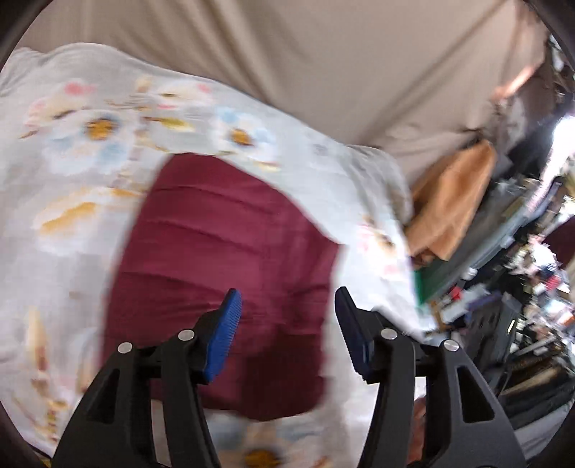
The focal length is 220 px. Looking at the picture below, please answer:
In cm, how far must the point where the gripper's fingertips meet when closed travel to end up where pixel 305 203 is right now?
37.8

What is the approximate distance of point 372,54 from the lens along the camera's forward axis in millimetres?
385

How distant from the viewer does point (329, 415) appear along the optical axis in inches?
10.63

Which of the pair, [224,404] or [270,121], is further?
[270,121]

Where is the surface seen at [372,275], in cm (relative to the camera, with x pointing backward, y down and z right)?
(-50.7, 10.0, 20.9)

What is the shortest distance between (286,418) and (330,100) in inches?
28.36

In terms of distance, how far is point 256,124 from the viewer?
51.4cm

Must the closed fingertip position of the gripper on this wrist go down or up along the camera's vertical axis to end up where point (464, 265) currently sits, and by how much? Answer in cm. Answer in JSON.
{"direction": "down", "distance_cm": 7.8}

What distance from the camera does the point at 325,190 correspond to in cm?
56.0

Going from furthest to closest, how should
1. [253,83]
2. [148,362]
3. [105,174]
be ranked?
[253,83]
[105,174]
[148,362]

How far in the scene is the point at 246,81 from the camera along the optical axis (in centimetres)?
48.1

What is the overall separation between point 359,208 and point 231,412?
562 millimetres

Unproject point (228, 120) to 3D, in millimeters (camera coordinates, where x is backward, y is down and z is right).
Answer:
(-466, -271, -138)

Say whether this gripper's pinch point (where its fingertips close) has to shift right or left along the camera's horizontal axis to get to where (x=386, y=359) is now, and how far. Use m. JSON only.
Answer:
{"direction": "right", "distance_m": 0.034}

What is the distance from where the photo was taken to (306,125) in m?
0.630

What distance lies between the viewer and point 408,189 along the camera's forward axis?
2.220 feet

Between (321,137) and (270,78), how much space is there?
0.828ft

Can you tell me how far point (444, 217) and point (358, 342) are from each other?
720mm

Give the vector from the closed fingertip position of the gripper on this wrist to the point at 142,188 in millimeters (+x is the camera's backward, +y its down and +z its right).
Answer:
(-169, -109, -233)

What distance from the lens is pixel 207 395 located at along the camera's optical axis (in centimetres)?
18.9

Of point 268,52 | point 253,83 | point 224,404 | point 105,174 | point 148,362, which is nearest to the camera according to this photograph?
point 148,362

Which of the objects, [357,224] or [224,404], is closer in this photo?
[224,404]

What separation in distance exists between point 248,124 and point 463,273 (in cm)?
85.3

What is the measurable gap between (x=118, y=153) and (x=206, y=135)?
190 mm

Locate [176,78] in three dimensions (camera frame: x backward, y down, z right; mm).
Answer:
(-425, -413, -291)

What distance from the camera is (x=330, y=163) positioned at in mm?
622

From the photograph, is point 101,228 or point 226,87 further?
point 226,87
